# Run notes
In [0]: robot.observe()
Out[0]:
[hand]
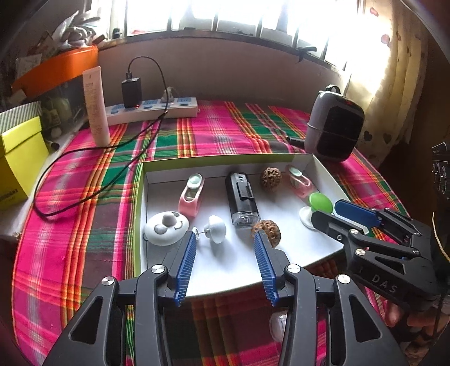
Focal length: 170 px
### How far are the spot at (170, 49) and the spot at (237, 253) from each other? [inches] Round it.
roughly 21 inches

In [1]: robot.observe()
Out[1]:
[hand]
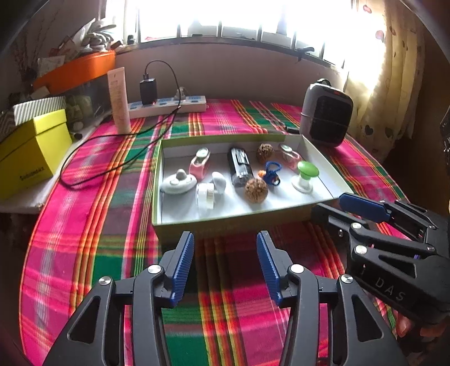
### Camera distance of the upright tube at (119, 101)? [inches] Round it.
roughly 10 inches

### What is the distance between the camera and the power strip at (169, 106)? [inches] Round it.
roughly 15 inches

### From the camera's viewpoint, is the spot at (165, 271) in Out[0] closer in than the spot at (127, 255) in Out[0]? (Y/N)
Y

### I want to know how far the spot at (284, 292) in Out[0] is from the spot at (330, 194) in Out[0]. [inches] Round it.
roughly 8 inches

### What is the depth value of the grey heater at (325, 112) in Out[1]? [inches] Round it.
roughly 11 inches

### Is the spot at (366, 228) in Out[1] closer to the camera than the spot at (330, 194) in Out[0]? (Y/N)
Y

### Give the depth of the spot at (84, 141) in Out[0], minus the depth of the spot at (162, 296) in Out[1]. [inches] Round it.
8 inches

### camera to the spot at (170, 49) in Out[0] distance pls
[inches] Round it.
roughly 14 inches

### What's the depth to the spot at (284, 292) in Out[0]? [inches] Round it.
roughly 3 inches

